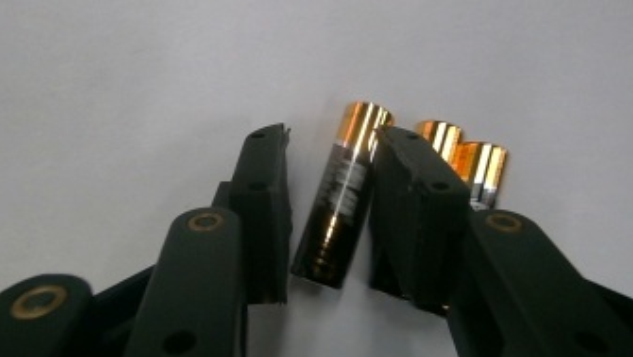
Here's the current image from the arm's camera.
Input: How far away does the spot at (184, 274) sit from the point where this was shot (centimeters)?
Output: Depth: 6.2 centimeters.
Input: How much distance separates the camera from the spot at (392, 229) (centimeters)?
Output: The camera is 9.3 centimeters from the spot at (392, 229).
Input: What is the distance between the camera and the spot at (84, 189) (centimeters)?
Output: Roughly 10.4 centimeters from the viewpoint.
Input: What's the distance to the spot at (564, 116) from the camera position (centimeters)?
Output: About 13.3 centimeters.
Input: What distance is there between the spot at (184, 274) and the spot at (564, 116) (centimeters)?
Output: Close to 12.7 centimeters.
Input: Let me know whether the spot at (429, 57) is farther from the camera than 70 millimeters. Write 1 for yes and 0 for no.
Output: 1
